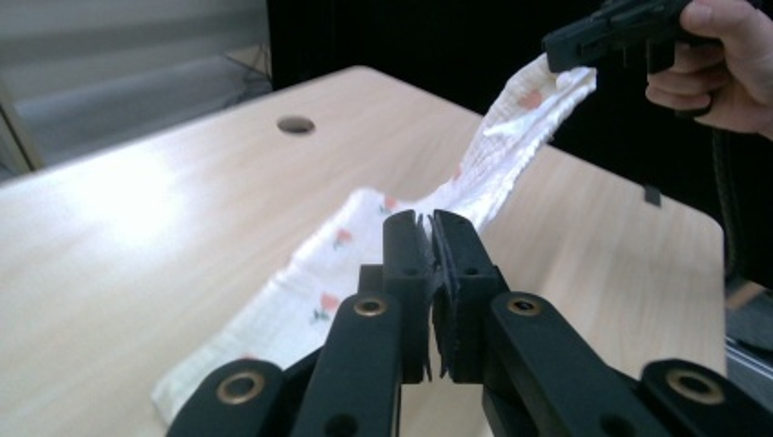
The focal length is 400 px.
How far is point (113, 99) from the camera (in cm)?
164.4
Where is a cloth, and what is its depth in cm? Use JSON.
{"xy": [274, 332], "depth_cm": 29.3}
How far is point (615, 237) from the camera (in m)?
0.453
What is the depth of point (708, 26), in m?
0.244
